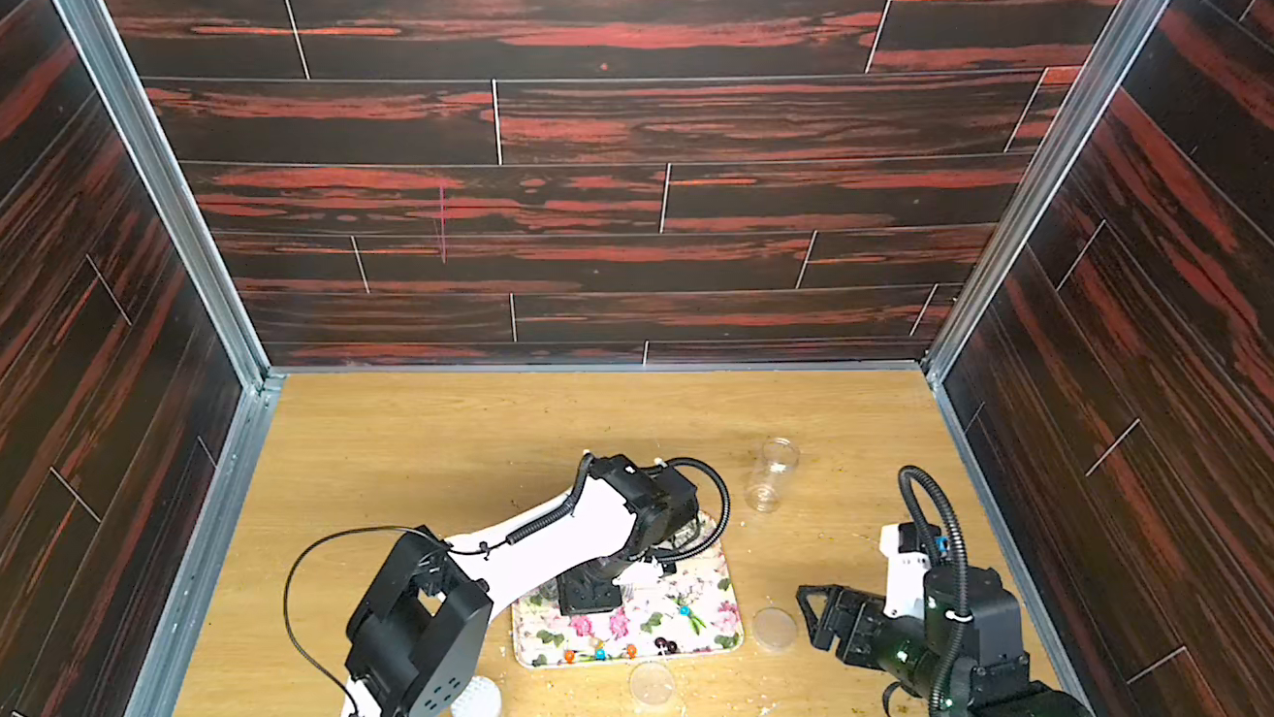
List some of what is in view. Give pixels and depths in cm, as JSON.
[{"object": "clear plastic candy jar", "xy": [776, 458], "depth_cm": 99.8}]
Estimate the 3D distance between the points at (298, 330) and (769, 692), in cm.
91.8
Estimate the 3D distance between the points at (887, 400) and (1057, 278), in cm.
29.5
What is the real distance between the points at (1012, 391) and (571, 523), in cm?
81.1
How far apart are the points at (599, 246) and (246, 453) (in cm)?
64.6
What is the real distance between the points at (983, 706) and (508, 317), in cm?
83.7
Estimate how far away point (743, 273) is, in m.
1.083
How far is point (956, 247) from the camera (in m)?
1.074
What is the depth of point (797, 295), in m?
1.123
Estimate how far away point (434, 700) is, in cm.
53.3
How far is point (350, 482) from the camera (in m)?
1.082
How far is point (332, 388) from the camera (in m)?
1.215
